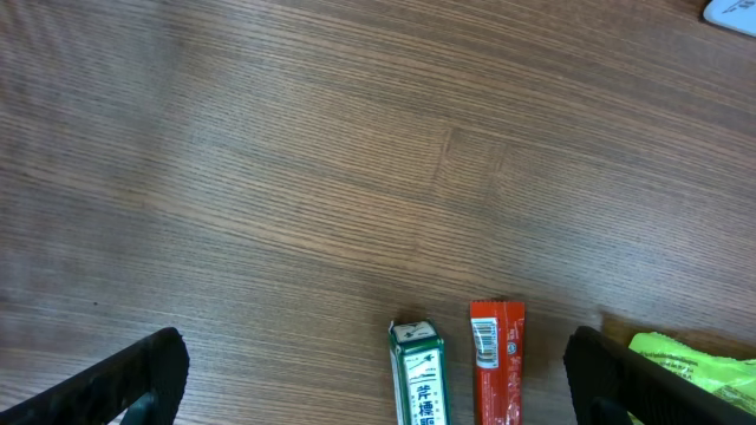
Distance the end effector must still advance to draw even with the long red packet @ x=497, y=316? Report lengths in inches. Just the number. 5
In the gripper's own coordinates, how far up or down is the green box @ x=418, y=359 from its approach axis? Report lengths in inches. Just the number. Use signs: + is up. -4
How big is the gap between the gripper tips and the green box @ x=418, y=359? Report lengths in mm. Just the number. 141
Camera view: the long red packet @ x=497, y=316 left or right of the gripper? right
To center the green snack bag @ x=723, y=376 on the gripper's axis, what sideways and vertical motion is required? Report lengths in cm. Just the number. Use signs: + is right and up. [24, -14]
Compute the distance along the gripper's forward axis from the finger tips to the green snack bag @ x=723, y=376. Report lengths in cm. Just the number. 12
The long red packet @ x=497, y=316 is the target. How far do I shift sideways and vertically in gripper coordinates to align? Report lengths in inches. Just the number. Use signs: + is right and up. [3, -4]
